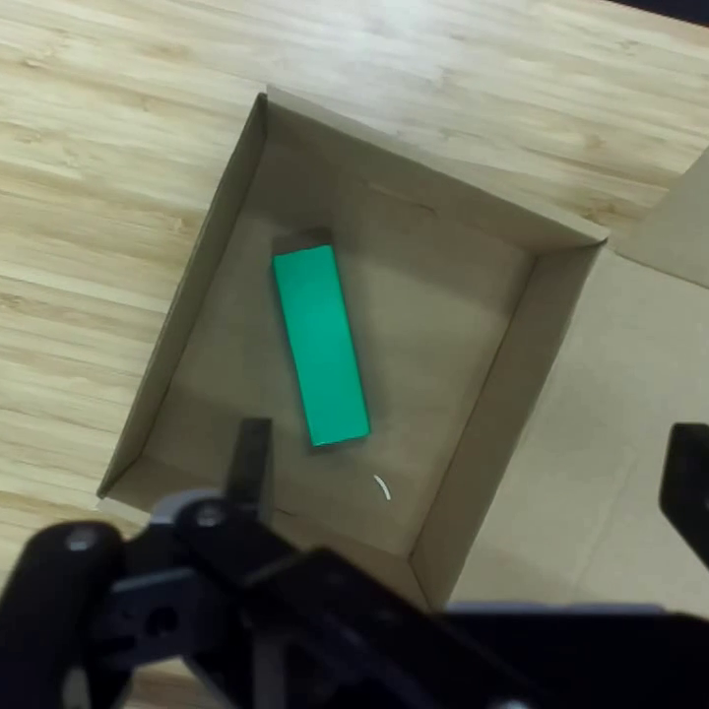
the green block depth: 32.6 centimetres.
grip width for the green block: 2.8 centimetres.
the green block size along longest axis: 8.9 centimetres.
